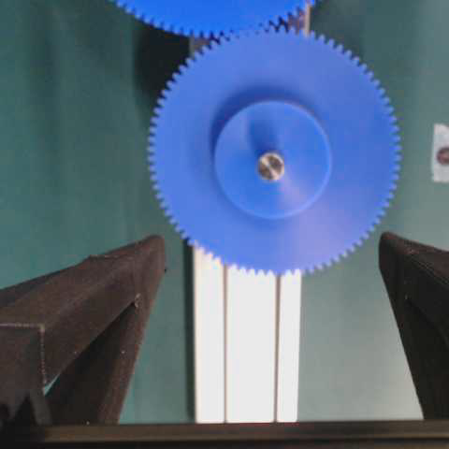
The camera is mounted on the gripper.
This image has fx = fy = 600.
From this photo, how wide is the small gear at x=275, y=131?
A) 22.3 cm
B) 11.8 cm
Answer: B) 11.8 cm
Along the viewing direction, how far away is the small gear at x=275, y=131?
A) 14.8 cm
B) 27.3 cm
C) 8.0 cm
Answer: B) 27.3 cm
